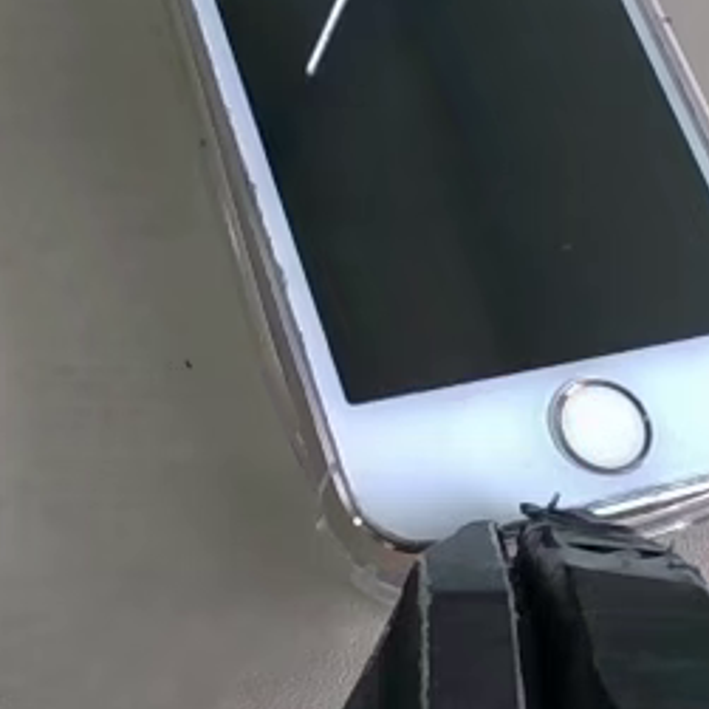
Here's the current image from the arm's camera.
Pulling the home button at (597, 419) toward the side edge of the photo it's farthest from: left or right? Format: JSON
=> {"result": "left"}
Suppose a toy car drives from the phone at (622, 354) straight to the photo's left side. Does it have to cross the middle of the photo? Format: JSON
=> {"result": "yes"}
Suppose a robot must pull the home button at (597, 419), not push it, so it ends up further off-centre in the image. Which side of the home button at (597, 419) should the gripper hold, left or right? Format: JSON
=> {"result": "right"}
